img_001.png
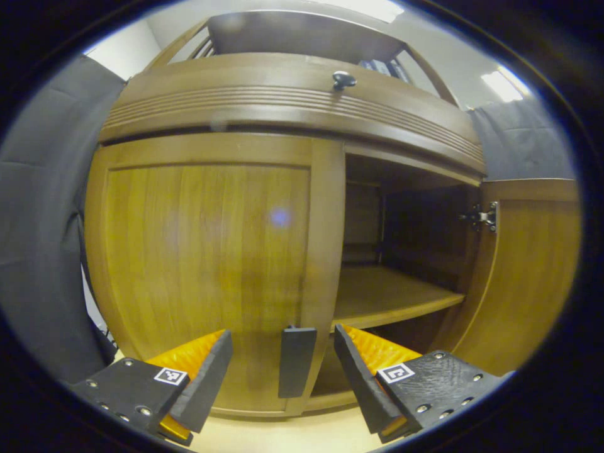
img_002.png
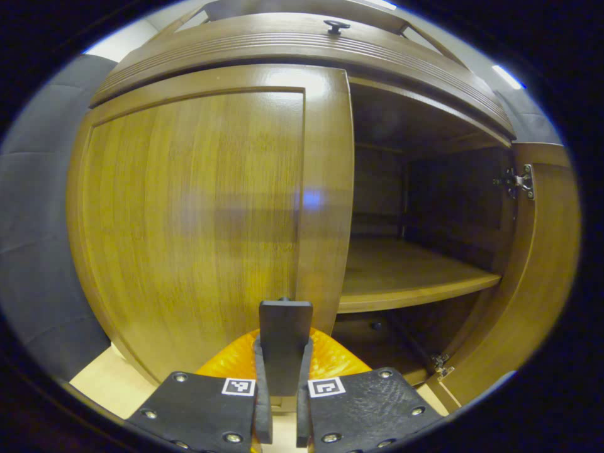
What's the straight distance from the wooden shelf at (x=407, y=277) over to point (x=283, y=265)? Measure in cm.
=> Roughly 17.4cm
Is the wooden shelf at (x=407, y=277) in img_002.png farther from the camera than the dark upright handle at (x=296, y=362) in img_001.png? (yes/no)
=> Yes
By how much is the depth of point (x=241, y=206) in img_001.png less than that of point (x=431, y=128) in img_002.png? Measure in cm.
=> 4.6cm
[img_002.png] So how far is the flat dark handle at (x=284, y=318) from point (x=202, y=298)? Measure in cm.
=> Roughly 8.0cm
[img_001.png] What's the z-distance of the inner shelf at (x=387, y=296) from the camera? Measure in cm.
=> Roughly 30.3cm
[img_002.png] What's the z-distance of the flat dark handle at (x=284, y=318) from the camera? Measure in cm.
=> Roughly 9.6cm
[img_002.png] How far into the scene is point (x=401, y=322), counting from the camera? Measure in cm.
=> Roughly 48.5cm
